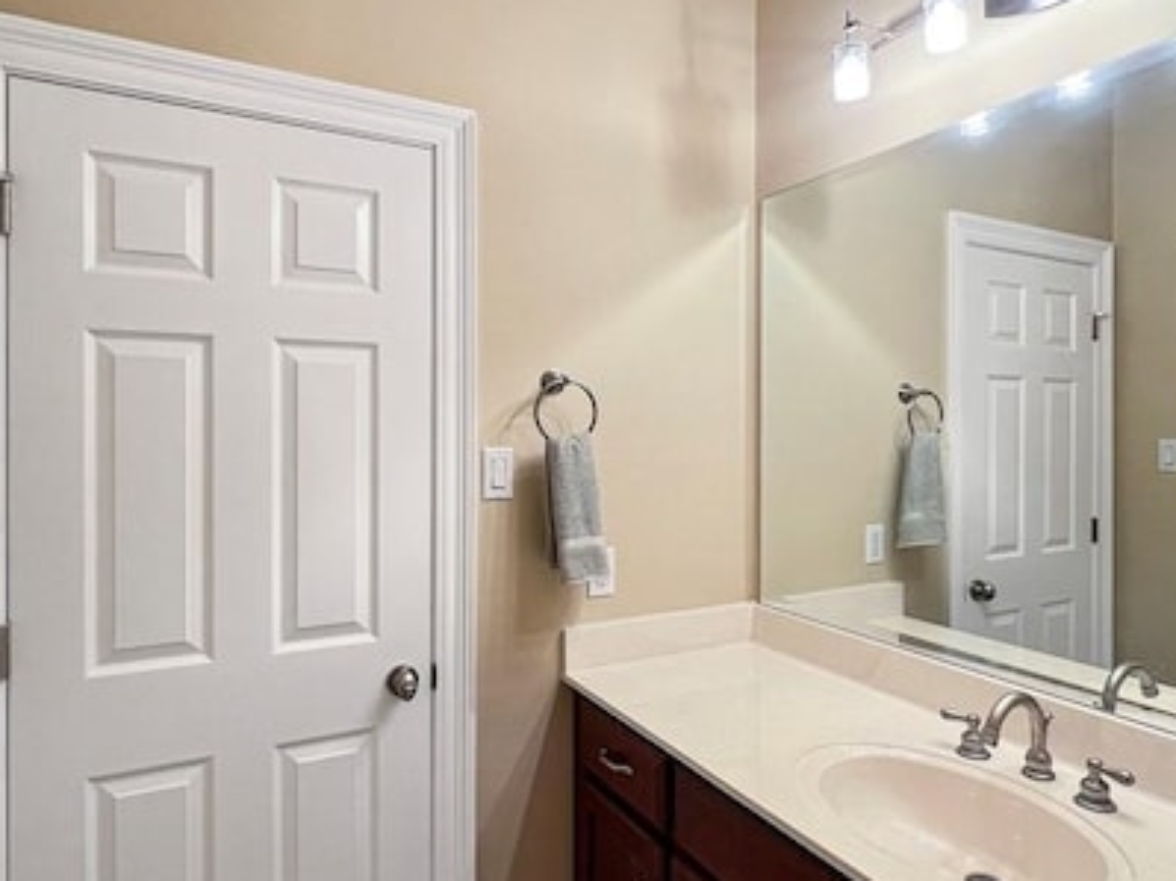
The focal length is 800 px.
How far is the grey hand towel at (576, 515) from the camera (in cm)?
169.7
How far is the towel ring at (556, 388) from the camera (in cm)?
175.8
